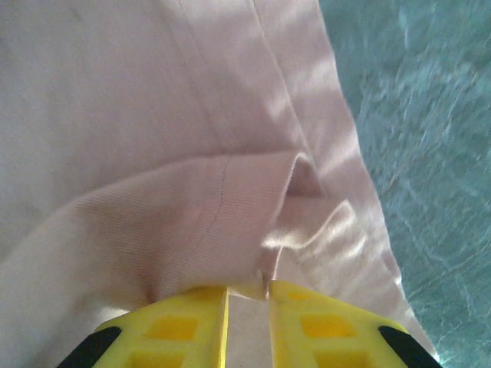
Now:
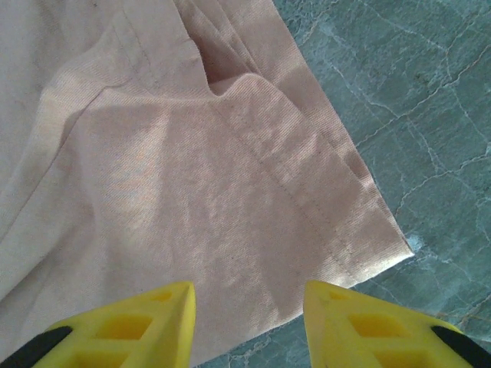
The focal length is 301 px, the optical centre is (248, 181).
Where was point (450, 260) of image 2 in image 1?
out of view
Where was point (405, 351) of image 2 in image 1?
on the gripper
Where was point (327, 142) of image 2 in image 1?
[386, 293]
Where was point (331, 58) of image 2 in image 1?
[404, 212]
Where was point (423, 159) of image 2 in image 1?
[462, 306]
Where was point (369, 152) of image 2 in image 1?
[419, 300]
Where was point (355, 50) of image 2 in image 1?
[427, 206]
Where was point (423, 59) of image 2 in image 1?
[479, 219]
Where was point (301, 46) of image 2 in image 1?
[379, 196]
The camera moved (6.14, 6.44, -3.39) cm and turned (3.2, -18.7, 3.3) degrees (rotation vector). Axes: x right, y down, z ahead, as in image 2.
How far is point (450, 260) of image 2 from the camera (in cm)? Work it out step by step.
In image 1: out of view, so can't triangulate
Depth by eye ≈ 13.0 cm
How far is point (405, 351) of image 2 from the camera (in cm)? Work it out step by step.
In image 1: it moves with the camera, so can't triangulate
Depth by eye ≈ 5.7 cm
